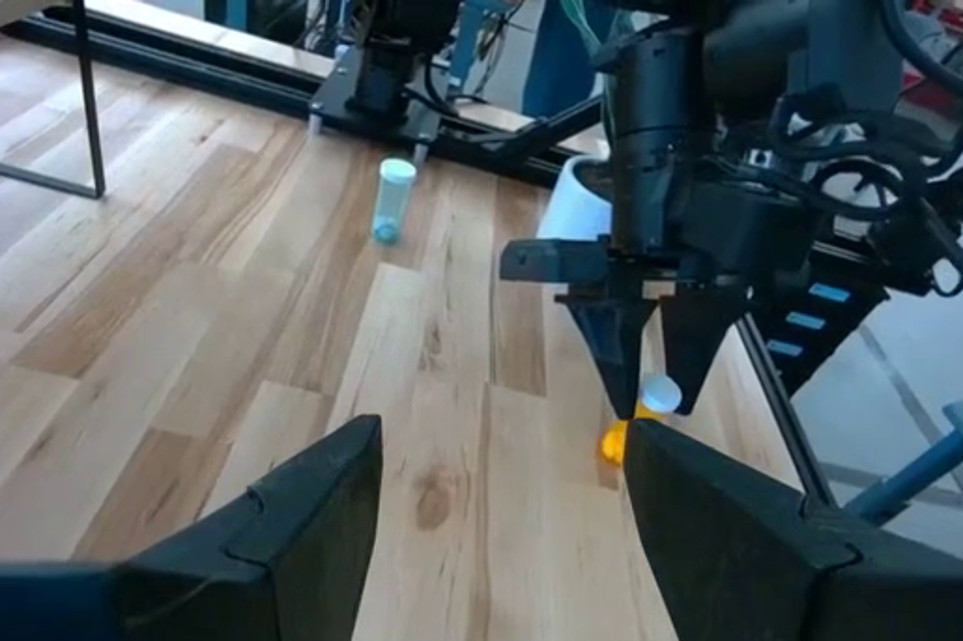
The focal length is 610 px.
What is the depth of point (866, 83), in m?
0.260
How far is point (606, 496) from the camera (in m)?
0.361
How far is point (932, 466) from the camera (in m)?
1.027
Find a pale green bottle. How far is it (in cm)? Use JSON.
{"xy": [395, 200], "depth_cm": 46.9}
